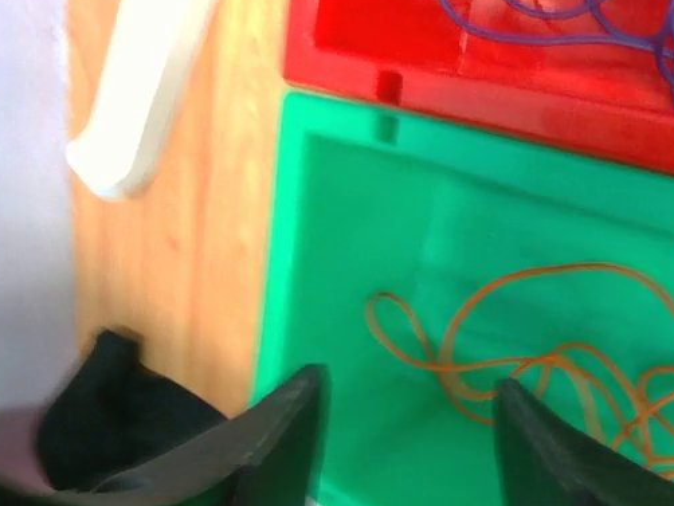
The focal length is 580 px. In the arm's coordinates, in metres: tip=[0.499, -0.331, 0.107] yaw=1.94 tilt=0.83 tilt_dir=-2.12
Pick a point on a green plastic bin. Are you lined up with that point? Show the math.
Green plastic bin: at (427, 206)
Going straight down, the gripper lands at: (529, 318)
Gap right in the picture ~ -0.041 m
Gap up in the picture ~ 0.039 m
Picture right, in the arm's axes = (cos(yaw), sin(yaw)) = (cos(1.94), sin(1.94)) = (-0.361, 0.933)
Picture up, in the arm's axes = (-sin(yaw), cos(yaw)) = (-0.933, -0.361)
Move = gap right * picture right + gap up * picture up = -0.041 * (-0.361, 0.933) + 0.039 * (-0.933, -0.361) = (-0.022, -0.052) m
Target = tip + move = (0.499, -0.331) + (-0.022, -0.052) = (0.477, -0.383) m
Distance to move = sqrt((-0.022)**2 + (-0.052)**2) = 0.056 m
Lined up (within 0.02 m)? 0.056 >= 0.02, so no
